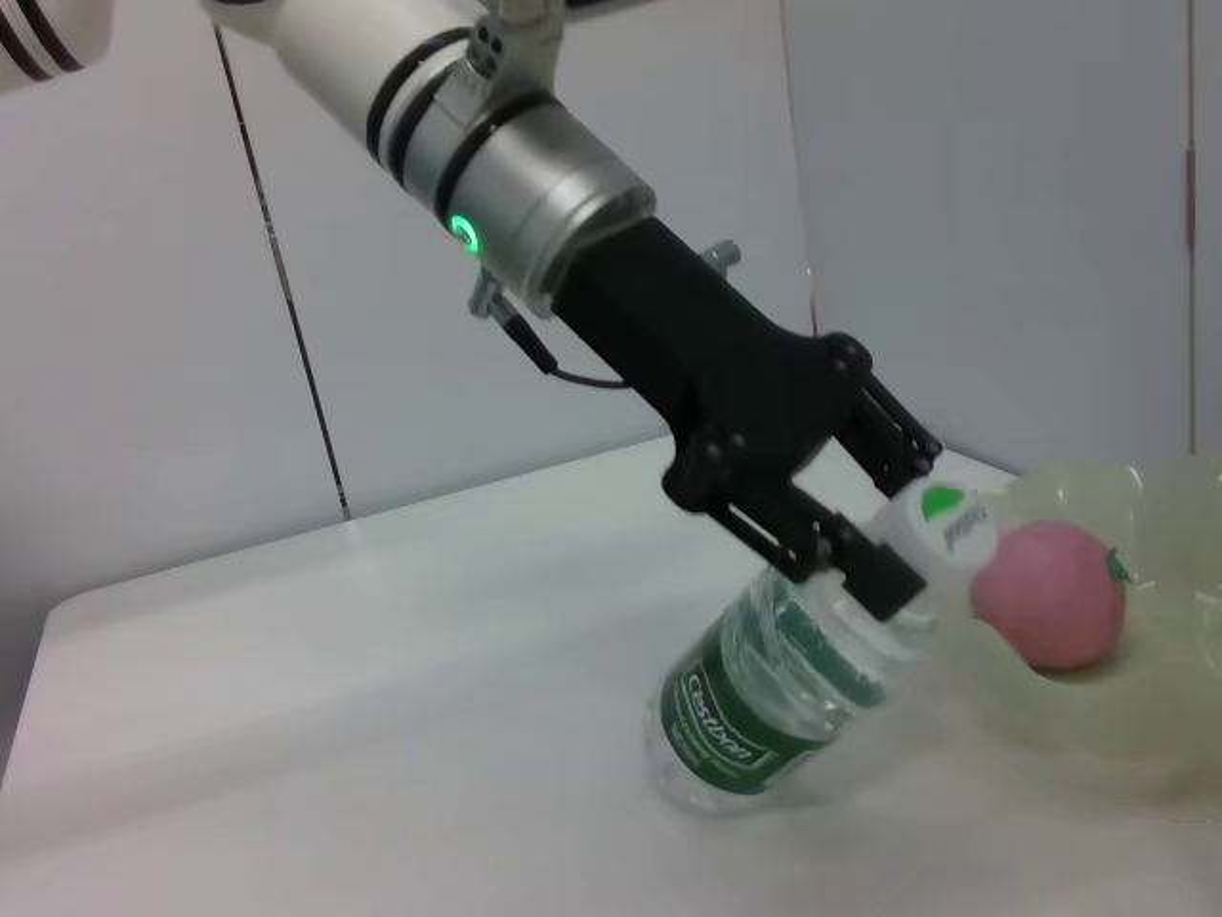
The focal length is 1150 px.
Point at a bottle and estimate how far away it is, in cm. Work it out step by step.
Pixel: (795, 660)
Edge pixels: (754, 580), (878, 704)
Size in the image = √((878 − 754)² + (704 − 580)²) = 175 px
True size ≈ 6.0 cm
Depth = focal length × true size / size in the image = 1150 × 6.0 / 175 = 39.4 cm
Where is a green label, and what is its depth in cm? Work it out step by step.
Pixel: (728, 746)
Edge pixels: (681, 661), (770, 779)
Size in the image = √((770 − 681)² + (779 − 661)²) = 148 px
True size ≈ 5.4 cm
Depth = focal length × true size / size in the image = 1150 × 5.4 / 148 = 42.0 cm
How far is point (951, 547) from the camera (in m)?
0.359
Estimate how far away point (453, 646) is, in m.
0.643
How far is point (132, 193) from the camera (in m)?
0.765
